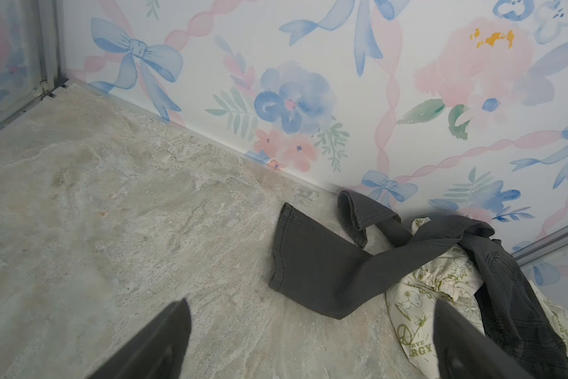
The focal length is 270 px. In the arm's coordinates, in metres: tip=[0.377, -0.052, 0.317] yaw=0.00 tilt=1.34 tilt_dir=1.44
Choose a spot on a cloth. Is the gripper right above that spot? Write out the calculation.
Cloth: at (327, 275)
Spot straight below the gripper: below the image
Error right in the image ≈ 0.206 m
Error up in the image ≈ 0.189 m
Image right, in the arm's axes = (cos(yaw), sin(yaw)) = (cos(0.00), sin(0.00)) = (1.000, 0.000)
Image up, in the arm's axes = (-sin(yaw), cos(yaw)) = (0.000, 1.000)
Move = error right · image right + error up · image up = 0.206 · (1.000, 0.000) + 0.189 · (0.000, 1.000) = (0.206, 0.189) m
New position = tip + move = (0.377, -0.052) + (0.206, 0.189) = (0.583, 0.137) m
Length of the move = √(0.206² + 0.189²) = 0.280 m
Lined up (within 0.02 m)? 0.280 ≥ 0.02, so no
